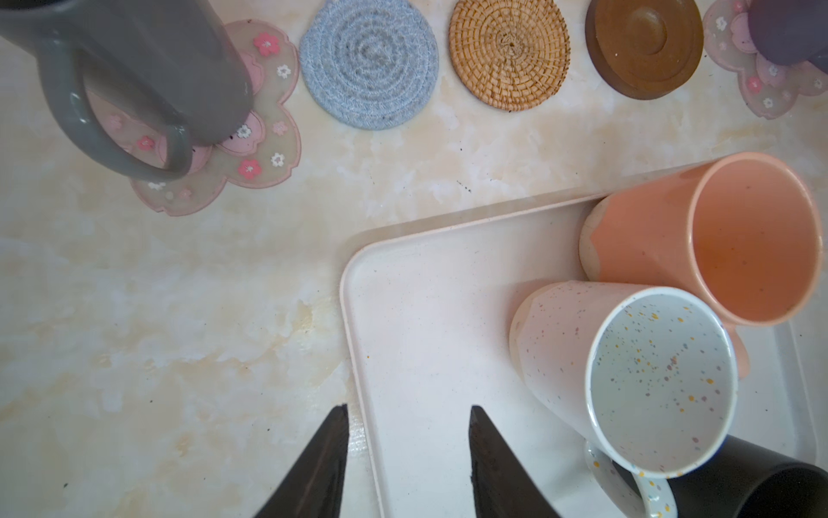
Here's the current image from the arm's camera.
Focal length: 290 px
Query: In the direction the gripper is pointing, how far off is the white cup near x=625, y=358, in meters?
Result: 0.093 meters
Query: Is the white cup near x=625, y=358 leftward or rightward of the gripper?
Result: Right
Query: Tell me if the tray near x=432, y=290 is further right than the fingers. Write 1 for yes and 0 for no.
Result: 1
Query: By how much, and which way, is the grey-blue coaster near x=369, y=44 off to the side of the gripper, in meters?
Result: 0.031 meters to the left
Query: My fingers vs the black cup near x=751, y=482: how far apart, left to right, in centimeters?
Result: 17.4 centimeters to the right
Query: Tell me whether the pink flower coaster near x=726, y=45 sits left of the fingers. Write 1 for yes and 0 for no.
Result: 0
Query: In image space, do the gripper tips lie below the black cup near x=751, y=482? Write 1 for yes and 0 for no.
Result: 0
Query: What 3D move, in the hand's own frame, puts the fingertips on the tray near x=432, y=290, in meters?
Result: 0.018 meters to the right, 0.038 meters down and 0.129 meters forward
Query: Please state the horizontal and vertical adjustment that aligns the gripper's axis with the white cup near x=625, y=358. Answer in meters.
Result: 0.157 meters to the right and 0.070 meters down
